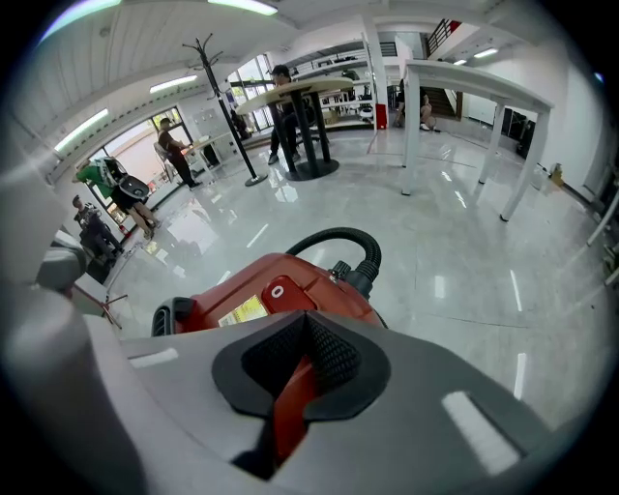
(1) Can you tell how much farther the camera is from pixel 189,182 than from the yellow label at pixel 243,308?
Solution: The gap is 219.7 centimeters.
(2) In this picture, how far from the camera is pixel 337,295?
Solution: Looks like 12.5 centimeters.
(3) Is pixel 199,187 nearer the camera than pixel 439,194, or is it the reverse?
Solution: Pixel 439,194 is closest.
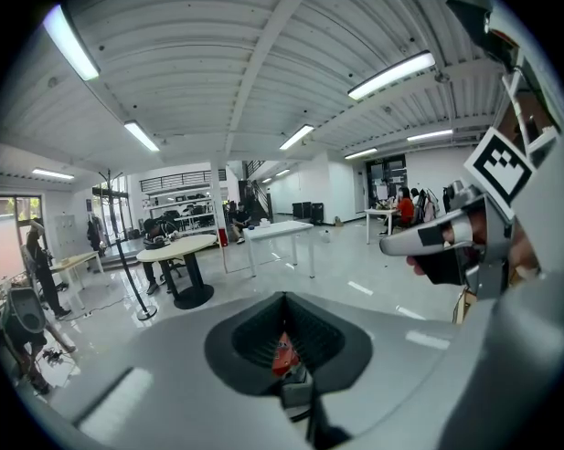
(4) Can you tell how much farther the camera is from pixel 361,135 than from the red vacuum at pixel 283,355?
Solution: The gap is 268.0 centimeters.
(5) In this picture, how far from the camera is pixel 282,242?
Solution: Looks like 336.8 centimeters.
(6) Is pixel 225,125 nearer the camera than pixel 276,200, or is it the reverse?
Solution: Pixel 225,125 is closest.
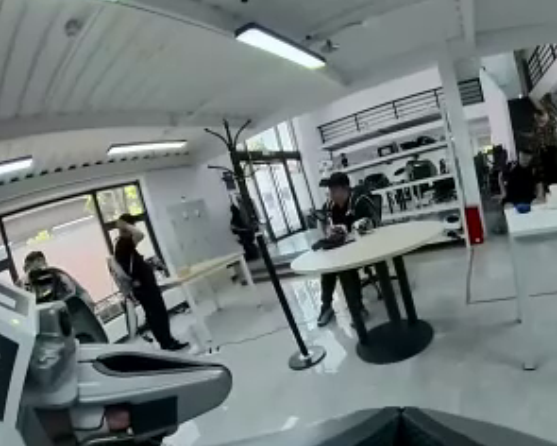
(7) Can you tell how much farther the camera is from pixel 278,112 than from pixel 151,397?
Solution: The gap is 483.7 centimeters.
(8) In this picture, how far from the camera is pixel 236,218?
Solution: Looks like 600.6 centimeters.
(9) Is pixel 240,403 nearer the camera than pixel 161,244, or is it the reverse?
Solution: Pixel 240,403 is closest.
